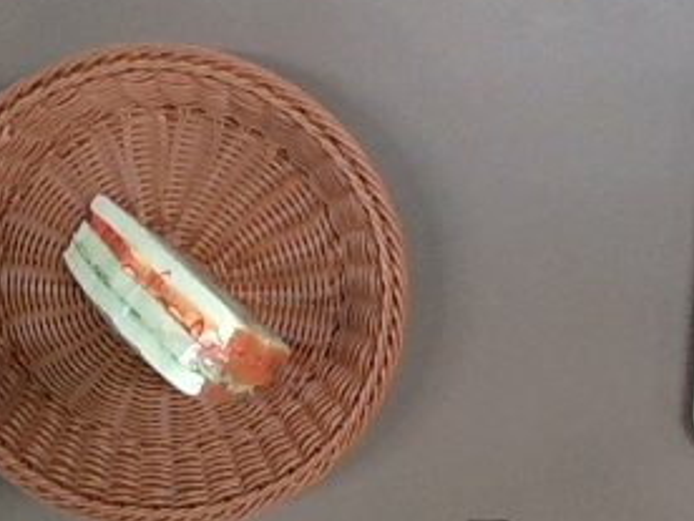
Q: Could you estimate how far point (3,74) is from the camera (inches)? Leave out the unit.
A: 23.2
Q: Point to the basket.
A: (1,353)
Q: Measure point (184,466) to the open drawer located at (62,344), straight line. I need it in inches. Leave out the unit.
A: No open drawer visible.
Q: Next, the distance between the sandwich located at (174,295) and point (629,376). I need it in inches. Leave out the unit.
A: 12.1
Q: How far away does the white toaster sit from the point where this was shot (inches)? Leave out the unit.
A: White toaster not visible.
